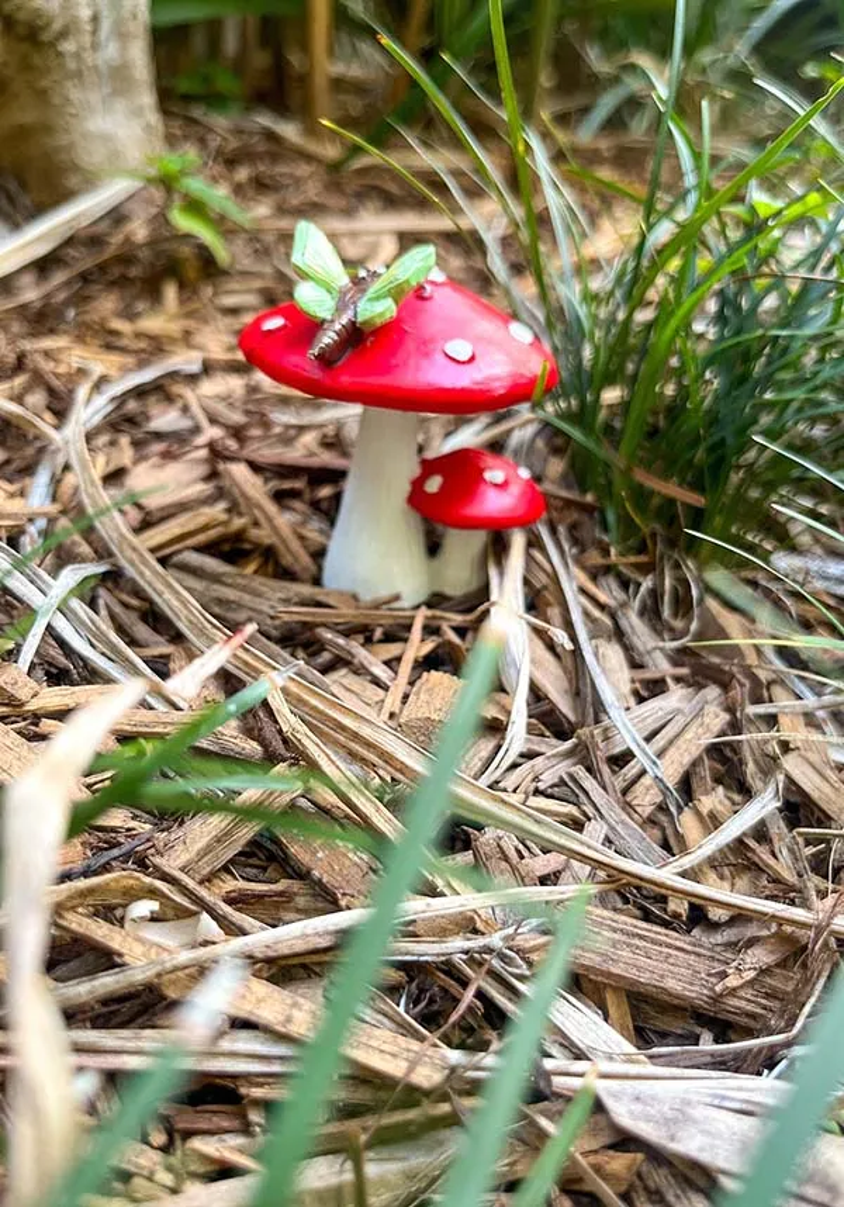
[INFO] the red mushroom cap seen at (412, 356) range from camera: 34 centimeters
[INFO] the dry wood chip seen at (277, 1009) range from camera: 28 centimeters
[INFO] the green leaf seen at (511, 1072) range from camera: 21 centimeters
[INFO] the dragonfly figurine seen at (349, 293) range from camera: 36 centimeters
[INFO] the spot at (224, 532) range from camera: 40 centimeters
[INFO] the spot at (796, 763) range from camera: 35 centimeters
